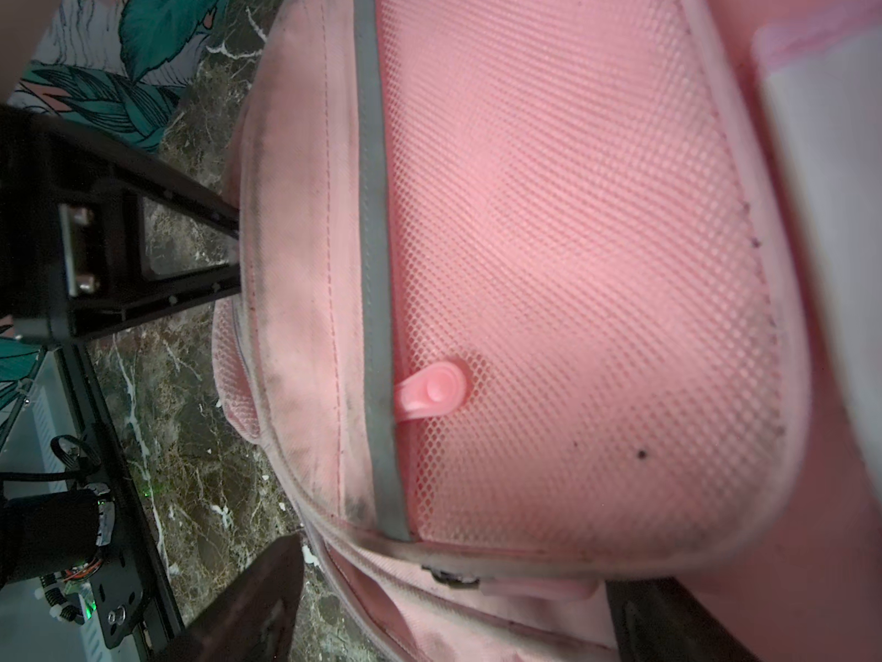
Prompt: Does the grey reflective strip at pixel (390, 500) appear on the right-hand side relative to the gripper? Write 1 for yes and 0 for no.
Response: 0

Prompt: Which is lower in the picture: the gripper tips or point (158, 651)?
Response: point (158, 651)

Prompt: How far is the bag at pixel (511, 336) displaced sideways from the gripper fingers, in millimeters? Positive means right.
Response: 16

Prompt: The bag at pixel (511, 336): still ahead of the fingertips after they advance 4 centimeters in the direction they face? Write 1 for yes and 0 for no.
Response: 0

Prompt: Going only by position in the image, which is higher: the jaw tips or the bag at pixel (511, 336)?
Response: the bag at pixel (511, 336)

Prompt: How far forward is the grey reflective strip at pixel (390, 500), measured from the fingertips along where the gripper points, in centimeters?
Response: 0.9

